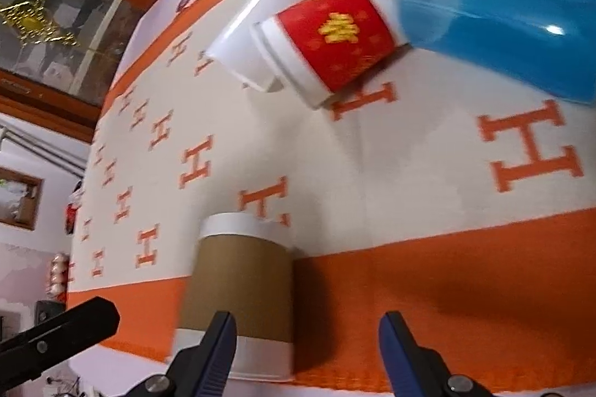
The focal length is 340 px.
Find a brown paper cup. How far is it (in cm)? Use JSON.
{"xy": [243, 268], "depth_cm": 16.6}
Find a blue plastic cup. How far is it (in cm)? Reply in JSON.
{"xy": [536, 22], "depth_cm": 9.5}
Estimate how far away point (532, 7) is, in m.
0.093
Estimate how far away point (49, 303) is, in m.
1.199
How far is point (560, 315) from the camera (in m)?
0.111
